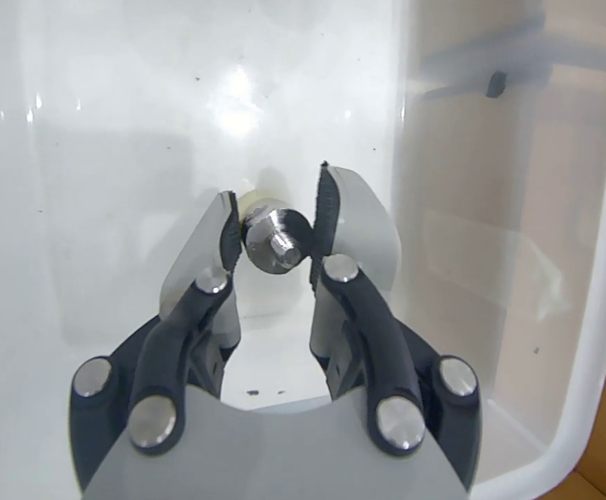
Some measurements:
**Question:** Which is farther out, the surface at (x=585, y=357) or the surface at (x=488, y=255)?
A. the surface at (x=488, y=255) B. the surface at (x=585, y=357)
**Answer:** A.

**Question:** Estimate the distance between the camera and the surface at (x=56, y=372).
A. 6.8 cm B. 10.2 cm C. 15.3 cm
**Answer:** C.

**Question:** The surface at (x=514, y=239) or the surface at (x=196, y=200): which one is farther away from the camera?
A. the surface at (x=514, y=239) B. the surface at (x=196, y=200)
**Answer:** B.

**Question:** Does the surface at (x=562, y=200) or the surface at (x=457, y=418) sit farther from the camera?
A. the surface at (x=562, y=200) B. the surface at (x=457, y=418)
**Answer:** A.

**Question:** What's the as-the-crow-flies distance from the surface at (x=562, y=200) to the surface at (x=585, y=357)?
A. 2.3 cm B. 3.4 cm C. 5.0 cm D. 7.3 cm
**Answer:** C.

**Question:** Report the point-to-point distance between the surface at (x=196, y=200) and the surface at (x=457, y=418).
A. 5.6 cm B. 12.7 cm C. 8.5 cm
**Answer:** B.

